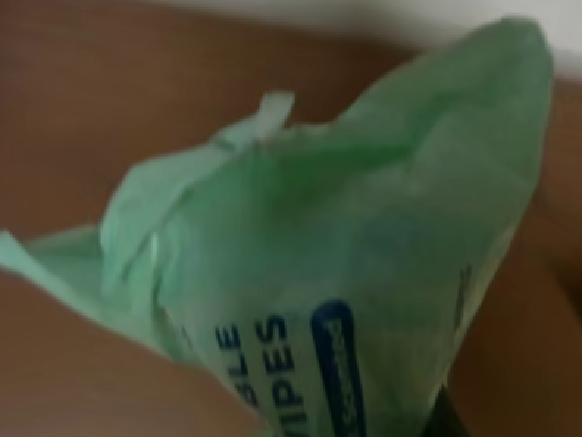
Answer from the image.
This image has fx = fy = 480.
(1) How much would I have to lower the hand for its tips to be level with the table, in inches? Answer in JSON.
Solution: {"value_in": 5.4}
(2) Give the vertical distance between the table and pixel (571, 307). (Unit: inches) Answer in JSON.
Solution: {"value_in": 0.0}
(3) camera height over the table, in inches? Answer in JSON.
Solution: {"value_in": 9.2}
